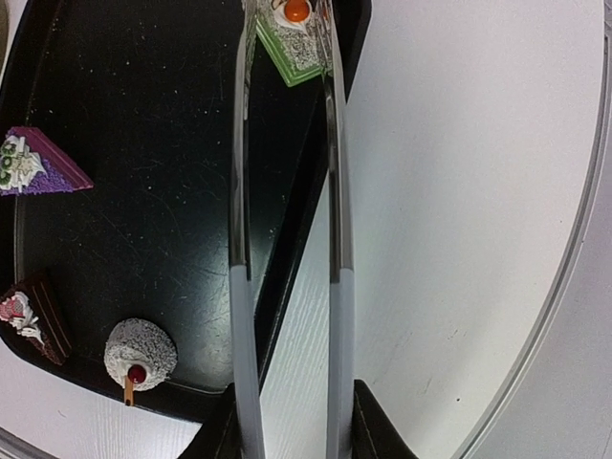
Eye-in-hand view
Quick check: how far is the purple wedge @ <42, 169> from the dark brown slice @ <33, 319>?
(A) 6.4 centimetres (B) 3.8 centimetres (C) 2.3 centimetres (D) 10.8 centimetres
D

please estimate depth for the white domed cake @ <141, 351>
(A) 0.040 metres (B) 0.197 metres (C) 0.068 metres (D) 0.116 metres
B

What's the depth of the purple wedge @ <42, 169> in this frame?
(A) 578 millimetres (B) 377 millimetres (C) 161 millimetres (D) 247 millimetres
C

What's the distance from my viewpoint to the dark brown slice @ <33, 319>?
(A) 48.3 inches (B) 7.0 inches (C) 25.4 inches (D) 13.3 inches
B

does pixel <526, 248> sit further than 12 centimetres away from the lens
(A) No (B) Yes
B

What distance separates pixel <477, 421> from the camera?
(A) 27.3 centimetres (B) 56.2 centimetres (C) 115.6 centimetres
A

